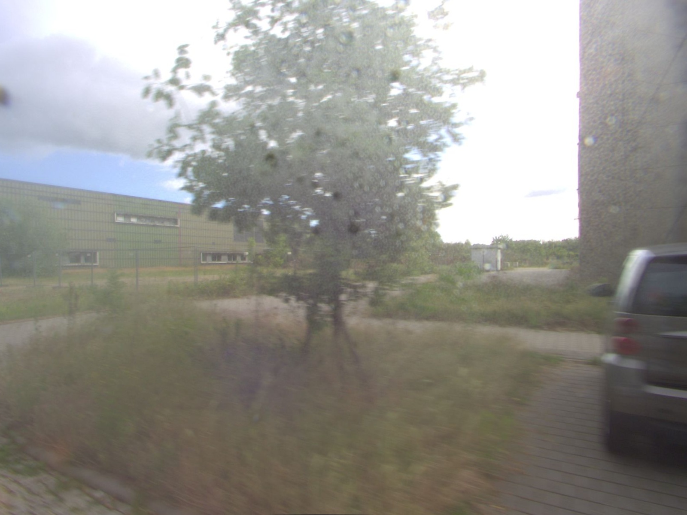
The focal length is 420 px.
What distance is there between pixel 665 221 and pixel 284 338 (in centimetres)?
1307

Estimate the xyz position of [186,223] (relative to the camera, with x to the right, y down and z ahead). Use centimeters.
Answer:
(-2526, -518, 6631)

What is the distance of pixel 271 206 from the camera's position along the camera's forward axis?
4887 mm

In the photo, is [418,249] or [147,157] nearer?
[147,157]

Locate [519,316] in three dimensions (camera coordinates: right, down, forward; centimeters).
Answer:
(347, 113, 855)

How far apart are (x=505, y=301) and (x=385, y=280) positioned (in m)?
6.65

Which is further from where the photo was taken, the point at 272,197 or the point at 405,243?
the point at 405,243

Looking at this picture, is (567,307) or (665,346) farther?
(567,307)

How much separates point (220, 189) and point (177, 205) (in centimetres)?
6605

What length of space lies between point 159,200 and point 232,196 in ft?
208

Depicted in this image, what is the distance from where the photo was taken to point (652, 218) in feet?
45.2

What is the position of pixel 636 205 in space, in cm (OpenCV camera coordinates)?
(924, -157, 1395)

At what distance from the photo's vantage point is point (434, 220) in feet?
14.4

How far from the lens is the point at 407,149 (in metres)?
3.64

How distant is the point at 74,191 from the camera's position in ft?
167

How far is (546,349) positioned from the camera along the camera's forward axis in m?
6.61

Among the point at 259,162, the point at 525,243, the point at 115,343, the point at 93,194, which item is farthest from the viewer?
the point at 525,243

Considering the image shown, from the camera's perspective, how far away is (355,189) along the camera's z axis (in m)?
3.85

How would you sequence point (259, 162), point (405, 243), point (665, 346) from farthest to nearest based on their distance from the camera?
point (405, 243)
point (259, 162)
point (665, 346)

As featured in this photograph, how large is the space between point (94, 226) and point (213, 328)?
5546 centimetres

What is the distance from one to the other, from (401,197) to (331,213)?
2.47 ft

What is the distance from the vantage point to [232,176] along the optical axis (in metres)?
3.91

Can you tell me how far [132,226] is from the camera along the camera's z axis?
190ft
